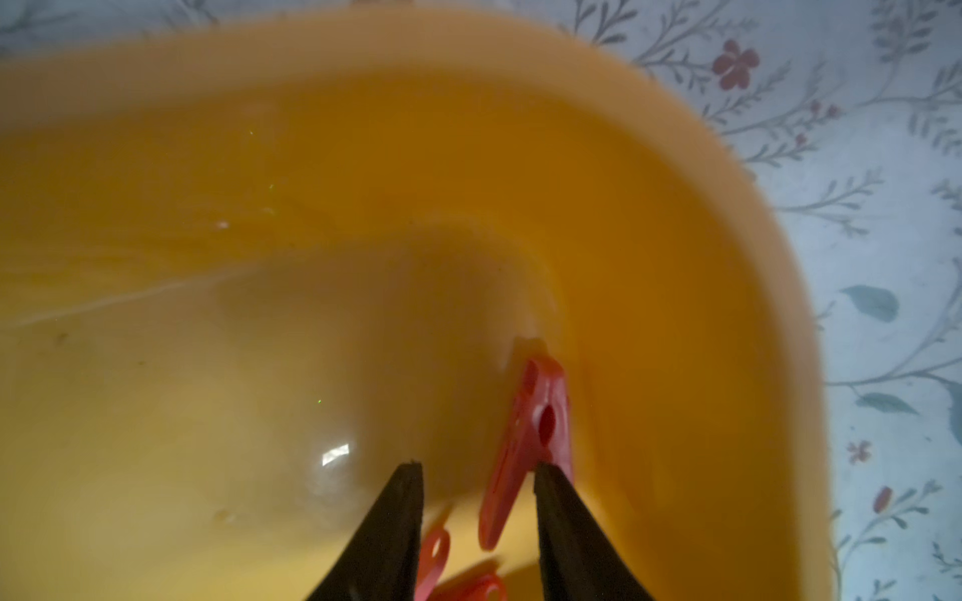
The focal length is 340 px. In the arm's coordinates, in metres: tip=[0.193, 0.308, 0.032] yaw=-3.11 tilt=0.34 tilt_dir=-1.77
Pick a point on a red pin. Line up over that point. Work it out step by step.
Red pin: pixel (542, 410)
Spot straight below the gripper: (476, 460)
Error right in the picture ≈ 0.019 m
Error up in the picture ≈ 0.018 m
Picture right, in the arm's axes = (cos(yaw), sin(yaw)) = (cos(-3.11), sin(-3.11)) = (-1.000, -0.032)
Picture up, in the arm's axes = (-sin(yaw), cos(yaw)) = (0.032, -1.000)
Move = error right × picture right + error up × picture up = 0.019 × (-1.000, -0.032) + 0.018 × (0.032, -1.000) = (-0.018, -0.019) m
Target = tip + move = (0.193, 0.308) + (-0.018, -0.019) = (0.175, 0.289) m
Length of the move = √((-0.018)² + (-0.019)²) = 0.026 m
Already lined up (within 0.02 m)? 0.026 ≥ 0.02, so no
